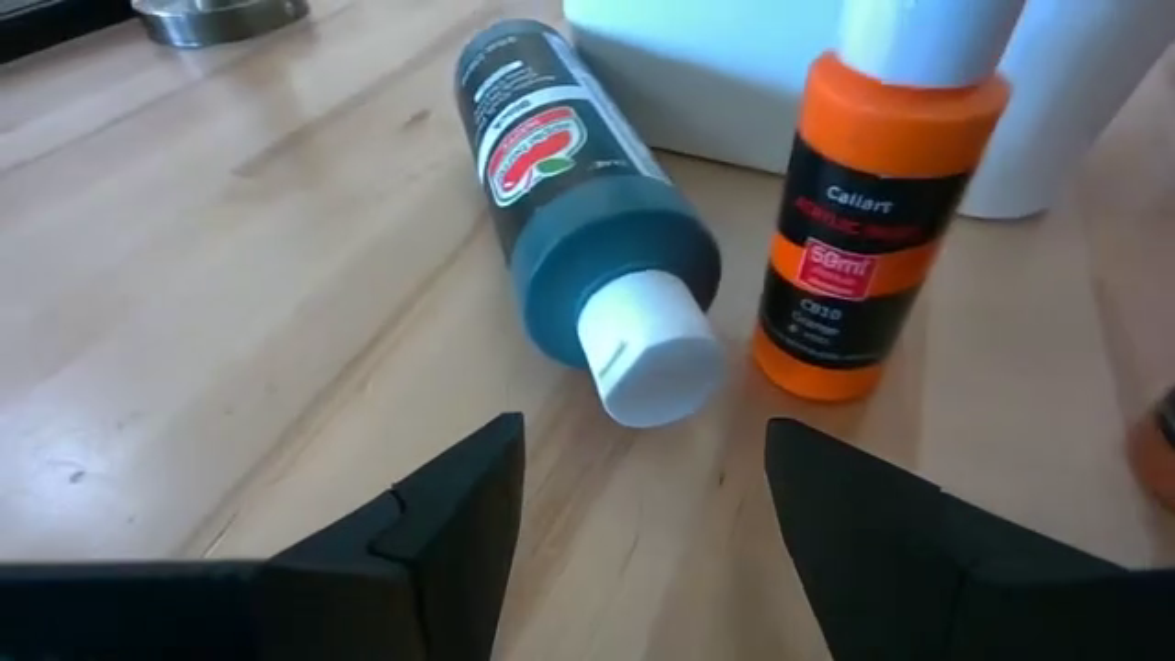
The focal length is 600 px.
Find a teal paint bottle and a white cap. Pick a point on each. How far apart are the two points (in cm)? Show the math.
Teal paint bottle: pixel (610, 248), depth ≈ 12.4 cm
White cap: pixel (647, 336), depth ≈ 11.2 cm
Offset in the image plane ≈ 1.9 cm
Depth offset = 12.4 - 11.2 = 1.2 cm
Straight-line distance = √(offset in the image plane² + depth offset²) = √(1.9² + 1.2²) = 2.2 cm
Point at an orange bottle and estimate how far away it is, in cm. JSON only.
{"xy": [904, 103], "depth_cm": 9.7}
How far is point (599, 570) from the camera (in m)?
0.12
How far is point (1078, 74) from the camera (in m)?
0.16
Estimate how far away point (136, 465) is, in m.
0.14
